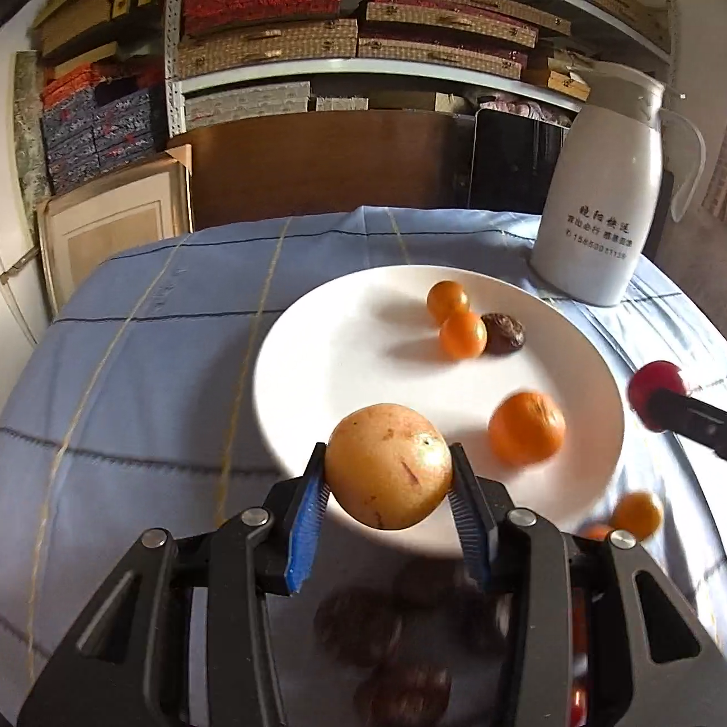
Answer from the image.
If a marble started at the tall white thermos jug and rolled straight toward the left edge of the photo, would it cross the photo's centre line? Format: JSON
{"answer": "yes"}
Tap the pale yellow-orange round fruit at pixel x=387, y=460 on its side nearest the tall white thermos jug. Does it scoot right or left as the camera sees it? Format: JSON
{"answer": "left"}
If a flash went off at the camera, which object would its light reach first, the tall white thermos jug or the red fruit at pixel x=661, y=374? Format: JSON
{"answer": "the red fruit"}
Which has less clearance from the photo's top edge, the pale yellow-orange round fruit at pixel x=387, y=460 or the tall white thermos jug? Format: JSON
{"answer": "the tall white thermos jug"}
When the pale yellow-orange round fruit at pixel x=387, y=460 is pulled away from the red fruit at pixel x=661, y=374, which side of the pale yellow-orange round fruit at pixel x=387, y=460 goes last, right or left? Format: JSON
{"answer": "right"}
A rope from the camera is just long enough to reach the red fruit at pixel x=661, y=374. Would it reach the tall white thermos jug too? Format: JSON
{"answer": "no"}
